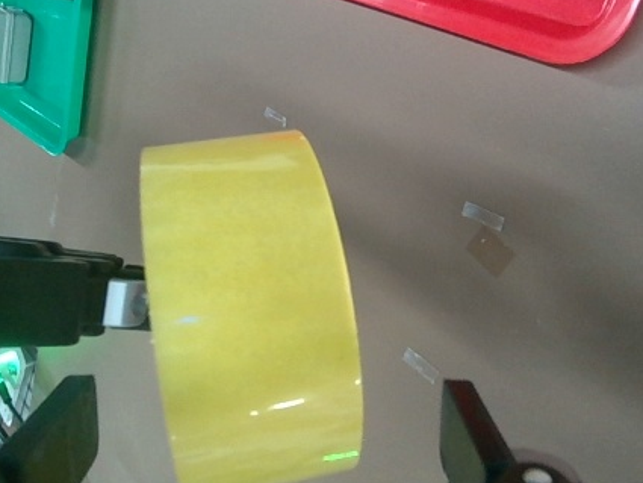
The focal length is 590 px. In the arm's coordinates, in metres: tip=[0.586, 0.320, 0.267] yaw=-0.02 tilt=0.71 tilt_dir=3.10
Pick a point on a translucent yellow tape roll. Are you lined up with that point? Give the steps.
Translucent yellow tape roll: pixel (254, 329)
Where the gripper would land if lowered straight down: (327, 366)
Gap right in the picture: about -0.016 m
Gap up in the picture: about 0.013 m
Picture right, in the arm's axes = (cos(yaw), sin(yaw)) = (cos(-0.02), sin(-0.02)) = (1.000, -0.020)
Picture up, in the arm's axes = (-sin(yaw), cos(yaw)) = (0.020, 1.000)
Move = gap right * picture right + gap up * picture up = -0.016 * (1.000, -0.020) + 0.013 * (0.020, 1.000) = (-0.016, 0.013) m
New position = tip + move = (0.586, 0.320) + (-0.016, 0.013) = (0.570, 0.333) m
Distance to move = sqrt((-0.016)^2 + 0.013^2) = 0.021 m
Lined up (within 0.02 m)? 0.021 >= 0.02, so no
